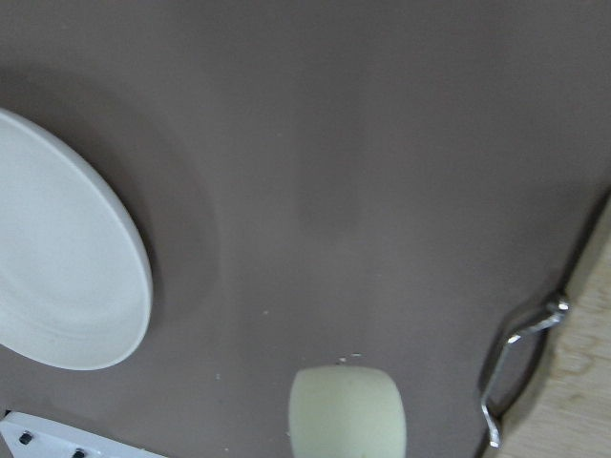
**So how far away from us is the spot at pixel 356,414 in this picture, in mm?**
The camera is 139 mm from the spot at pixel 356,414.

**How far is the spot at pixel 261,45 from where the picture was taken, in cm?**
That's 19.5 cm.

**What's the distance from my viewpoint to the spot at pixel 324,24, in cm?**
That's 18.4 cm.

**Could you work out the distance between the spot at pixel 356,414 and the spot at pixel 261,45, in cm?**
The distance is about 15.4 cm.

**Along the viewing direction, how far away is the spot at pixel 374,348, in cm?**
I'd say 27.0 cm.

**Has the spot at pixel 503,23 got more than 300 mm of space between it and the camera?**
nope

